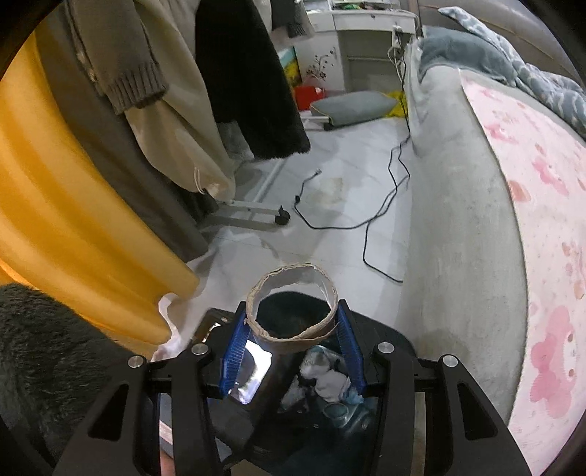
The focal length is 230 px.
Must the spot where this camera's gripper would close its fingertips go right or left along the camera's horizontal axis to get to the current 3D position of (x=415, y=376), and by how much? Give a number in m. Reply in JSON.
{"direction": "right", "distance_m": 0.041}

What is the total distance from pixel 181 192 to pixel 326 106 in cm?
86.9

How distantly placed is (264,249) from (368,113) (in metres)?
0.926

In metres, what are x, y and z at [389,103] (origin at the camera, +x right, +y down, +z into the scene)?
(0.551, -0.809, 1.000)

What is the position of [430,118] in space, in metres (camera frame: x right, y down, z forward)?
(0.336, -0.313, 0.408)

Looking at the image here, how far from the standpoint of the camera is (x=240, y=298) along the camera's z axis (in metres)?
0.609

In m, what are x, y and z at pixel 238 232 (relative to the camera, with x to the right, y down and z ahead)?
(-0.182, -0.048, 0.749)

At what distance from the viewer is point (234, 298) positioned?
613mm

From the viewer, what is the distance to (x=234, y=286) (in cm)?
63.5

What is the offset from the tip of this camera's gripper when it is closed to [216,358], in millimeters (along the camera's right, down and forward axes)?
(-28, 4, -58)

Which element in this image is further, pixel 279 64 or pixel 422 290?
pixel 279 64

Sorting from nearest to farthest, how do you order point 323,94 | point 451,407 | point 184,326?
point 451,407 < point 184,326 < point 323,94

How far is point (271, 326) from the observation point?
11.79 inches

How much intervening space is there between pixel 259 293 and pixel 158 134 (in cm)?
39.4

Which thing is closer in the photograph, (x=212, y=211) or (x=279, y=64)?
(x=279, y=64)

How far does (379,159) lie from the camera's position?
83.1 cm

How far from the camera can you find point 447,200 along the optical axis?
0.802 feet

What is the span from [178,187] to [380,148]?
0.822 meters

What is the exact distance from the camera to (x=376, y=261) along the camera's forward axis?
583mm

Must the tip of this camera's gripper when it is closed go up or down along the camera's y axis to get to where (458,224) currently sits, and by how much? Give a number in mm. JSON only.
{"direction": "up", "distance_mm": 61}

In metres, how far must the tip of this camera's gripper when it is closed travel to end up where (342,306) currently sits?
0.034

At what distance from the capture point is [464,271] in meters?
0.162

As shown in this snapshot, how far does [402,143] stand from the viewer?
86.7cm

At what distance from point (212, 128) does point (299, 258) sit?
0.416 meters

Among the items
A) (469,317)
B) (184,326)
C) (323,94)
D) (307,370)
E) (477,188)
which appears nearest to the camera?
(469,317)

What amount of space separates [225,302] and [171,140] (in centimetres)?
45.0

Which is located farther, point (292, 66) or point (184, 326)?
point (292, 66)
